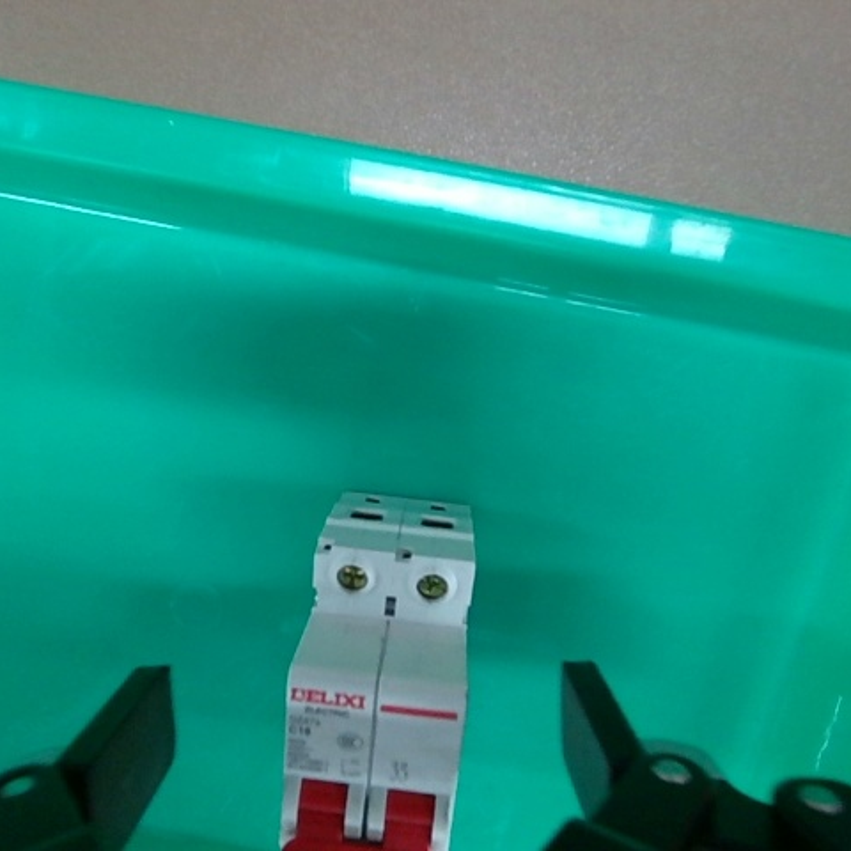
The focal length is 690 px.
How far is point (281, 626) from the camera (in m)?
0.204
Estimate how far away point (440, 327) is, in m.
0.180
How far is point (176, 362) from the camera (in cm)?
18.7
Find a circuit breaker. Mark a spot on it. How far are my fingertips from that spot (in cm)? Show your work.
Where the fingertips would meet: pixel (366, 678), depth ≈ 16.4 cm
Circuit breaker: pixel (382, 674), depth ≈ 13.3 cm
Ahead = object depth − fingertip depth = 13.3 − 16.4 = -3.1 cm
Right of the fingertips ≈ 0.5 cm
Down from the fingertips ≈ -1.2 cm
Straight-line distance = √(ahead² + right² + down²) = √((-3.1)² + 0.5² + (-1.2)²) = 3.4 cm
